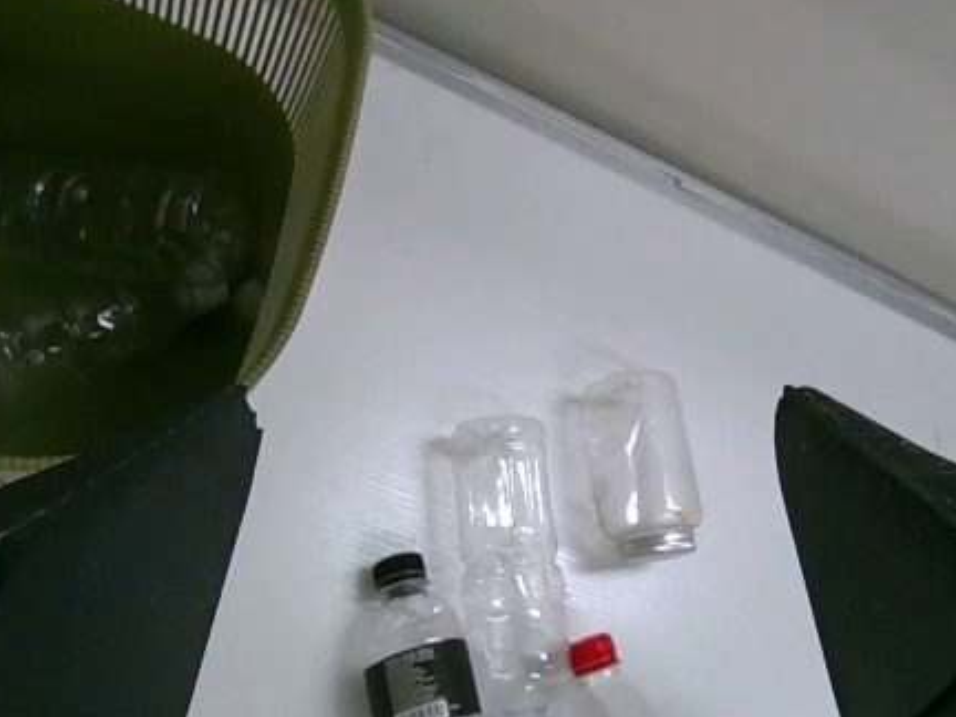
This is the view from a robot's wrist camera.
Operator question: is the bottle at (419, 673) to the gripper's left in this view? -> Yes.
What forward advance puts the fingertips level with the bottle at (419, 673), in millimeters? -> About 63 millimeters.
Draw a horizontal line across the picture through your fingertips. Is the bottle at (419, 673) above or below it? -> Below.
